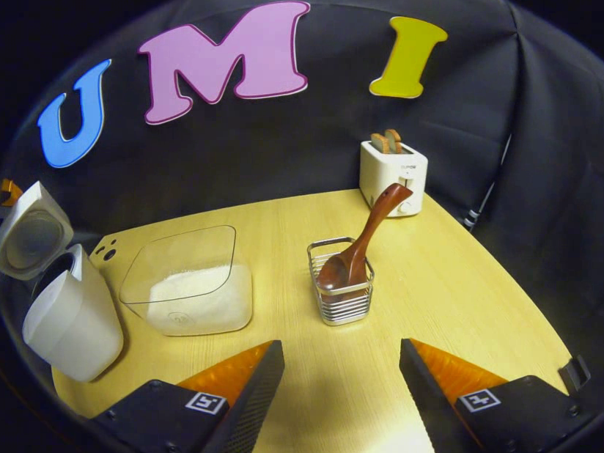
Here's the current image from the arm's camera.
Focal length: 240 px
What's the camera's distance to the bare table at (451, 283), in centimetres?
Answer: 34.5 cm
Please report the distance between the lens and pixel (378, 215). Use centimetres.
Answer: 27.4 cm
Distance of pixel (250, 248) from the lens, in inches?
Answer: 19.6 in
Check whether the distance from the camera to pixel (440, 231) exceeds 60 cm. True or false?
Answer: false
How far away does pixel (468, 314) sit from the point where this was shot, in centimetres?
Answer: 28.1 cm
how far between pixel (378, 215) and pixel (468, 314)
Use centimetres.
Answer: 24.0 cm
